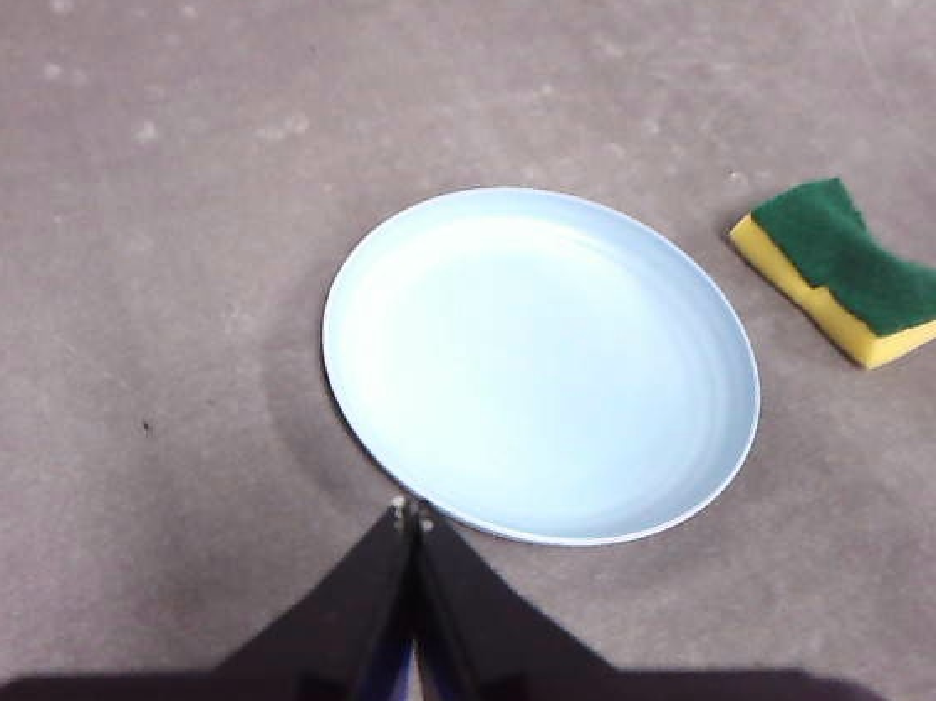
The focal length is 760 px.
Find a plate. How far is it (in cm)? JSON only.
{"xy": [535, 361], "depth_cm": 37.2}
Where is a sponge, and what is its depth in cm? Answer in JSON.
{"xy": [807, 240], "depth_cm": 40.8}
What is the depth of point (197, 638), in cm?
28.7
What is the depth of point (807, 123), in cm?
52.0
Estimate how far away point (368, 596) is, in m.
0.095
